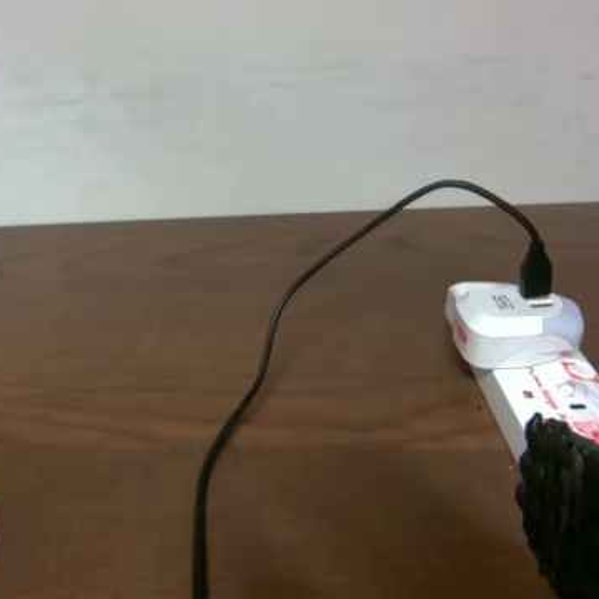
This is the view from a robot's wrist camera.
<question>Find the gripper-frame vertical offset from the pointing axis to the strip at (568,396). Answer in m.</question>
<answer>Down by 0.104 m</answer>
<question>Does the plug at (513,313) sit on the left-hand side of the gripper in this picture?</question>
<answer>No</answer>
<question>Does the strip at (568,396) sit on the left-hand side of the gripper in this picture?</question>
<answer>No</answer>
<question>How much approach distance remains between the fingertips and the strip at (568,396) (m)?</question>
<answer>Around 0.179 m</answer>
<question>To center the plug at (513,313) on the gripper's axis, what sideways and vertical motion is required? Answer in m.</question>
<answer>Right by 0.162 m; down by 0.070 m</answer>
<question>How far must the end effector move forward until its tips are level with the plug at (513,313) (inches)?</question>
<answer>Around 8.5 in</answer>
